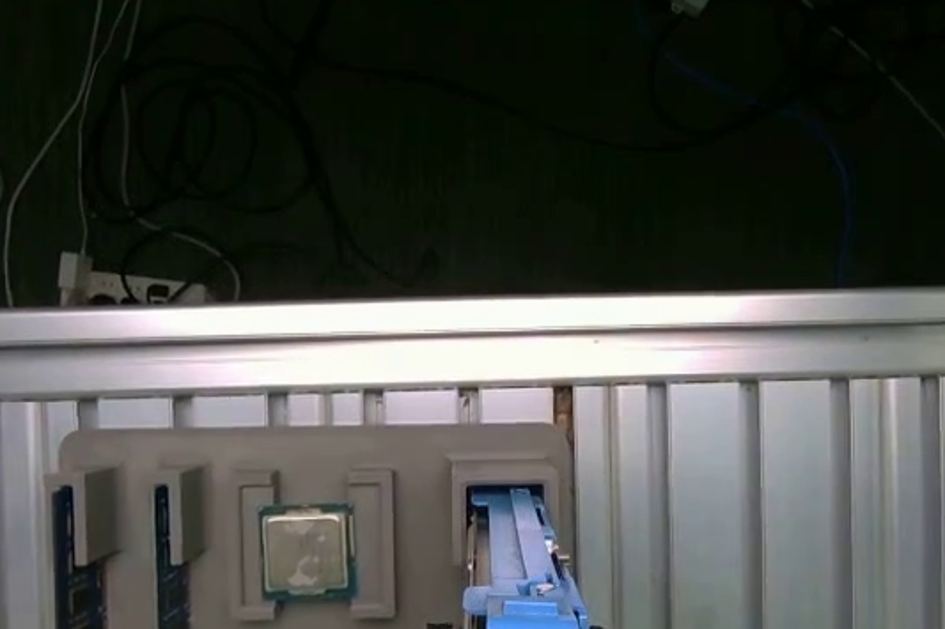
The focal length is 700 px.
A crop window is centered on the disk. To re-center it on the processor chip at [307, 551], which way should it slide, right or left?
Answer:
left
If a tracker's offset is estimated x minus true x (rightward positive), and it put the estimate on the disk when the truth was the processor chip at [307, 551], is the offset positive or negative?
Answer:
positive
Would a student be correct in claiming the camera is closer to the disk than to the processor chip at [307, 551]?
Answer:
yes
